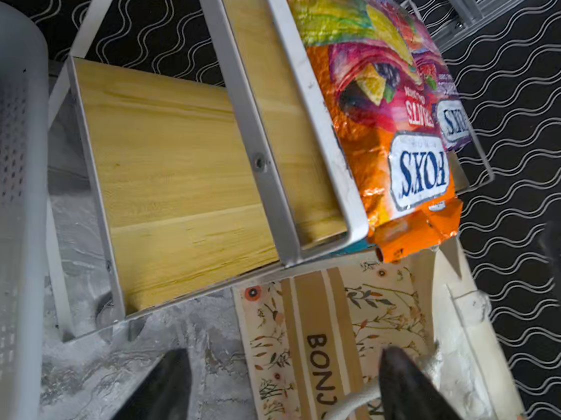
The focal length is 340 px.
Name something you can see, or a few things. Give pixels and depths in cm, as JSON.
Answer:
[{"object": "bench", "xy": [106, 379], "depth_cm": 36.8}, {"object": "cream tote", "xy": [325, 364], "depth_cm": 41.7}]

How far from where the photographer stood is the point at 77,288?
372 millimetres

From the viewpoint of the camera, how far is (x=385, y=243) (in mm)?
140

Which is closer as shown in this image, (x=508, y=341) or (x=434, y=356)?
(x=434, y=356)

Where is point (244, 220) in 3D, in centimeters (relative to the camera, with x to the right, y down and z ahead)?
(-3.7, 0.8, 34.7)

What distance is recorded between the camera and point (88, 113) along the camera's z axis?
26.5 centimetres

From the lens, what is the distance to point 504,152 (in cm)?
65.3

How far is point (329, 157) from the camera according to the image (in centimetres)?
11.6

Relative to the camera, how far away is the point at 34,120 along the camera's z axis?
0.947 feet

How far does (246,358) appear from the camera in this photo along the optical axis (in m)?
0.493

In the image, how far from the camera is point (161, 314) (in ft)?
1.399

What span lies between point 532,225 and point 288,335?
20.28 inches

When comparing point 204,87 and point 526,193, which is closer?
point 204,87

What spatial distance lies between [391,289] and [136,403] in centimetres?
33.7

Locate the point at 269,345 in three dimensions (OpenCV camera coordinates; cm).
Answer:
(-1.6, 18.0, 50.2)

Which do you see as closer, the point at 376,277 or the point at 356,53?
the point at 356,53

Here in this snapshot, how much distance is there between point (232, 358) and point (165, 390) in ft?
1.389

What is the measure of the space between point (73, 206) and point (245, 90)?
0.336 metres
